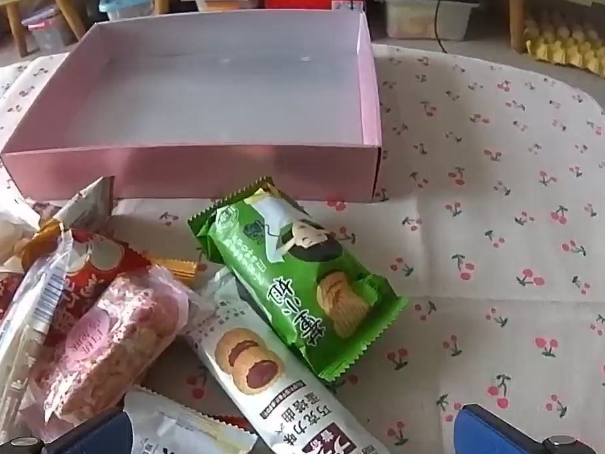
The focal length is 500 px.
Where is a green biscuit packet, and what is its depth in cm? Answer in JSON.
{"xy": [328, 308], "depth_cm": 22.3}
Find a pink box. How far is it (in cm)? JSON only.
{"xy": [184, 104], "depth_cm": 38.1}
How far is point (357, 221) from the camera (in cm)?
30.3
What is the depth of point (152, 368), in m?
0.25
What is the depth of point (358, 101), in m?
0.38
